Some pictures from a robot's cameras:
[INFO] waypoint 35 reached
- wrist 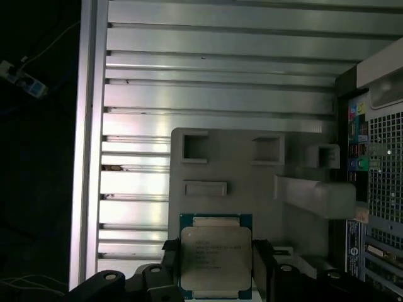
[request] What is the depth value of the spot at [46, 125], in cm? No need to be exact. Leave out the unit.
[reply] 113
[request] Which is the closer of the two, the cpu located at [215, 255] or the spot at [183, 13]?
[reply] cpu located at [215, 255]
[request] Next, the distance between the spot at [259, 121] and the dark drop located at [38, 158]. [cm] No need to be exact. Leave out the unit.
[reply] 113
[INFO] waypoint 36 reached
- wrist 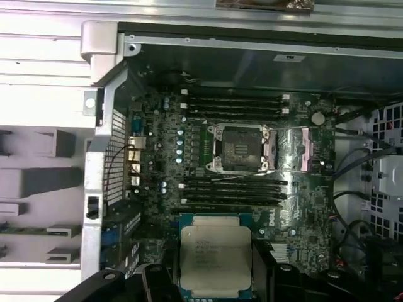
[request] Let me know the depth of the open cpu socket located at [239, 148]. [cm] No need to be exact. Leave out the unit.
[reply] 37
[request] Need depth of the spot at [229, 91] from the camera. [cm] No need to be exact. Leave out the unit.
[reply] 38
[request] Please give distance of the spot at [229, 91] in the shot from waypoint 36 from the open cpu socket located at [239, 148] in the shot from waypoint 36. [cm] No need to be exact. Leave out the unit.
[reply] 9
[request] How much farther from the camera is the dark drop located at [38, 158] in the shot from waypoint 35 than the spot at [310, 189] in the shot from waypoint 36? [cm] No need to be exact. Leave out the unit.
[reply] 75
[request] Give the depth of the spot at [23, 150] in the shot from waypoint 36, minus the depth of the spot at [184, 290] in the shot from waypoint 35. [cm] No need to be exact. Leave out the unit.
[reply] 24
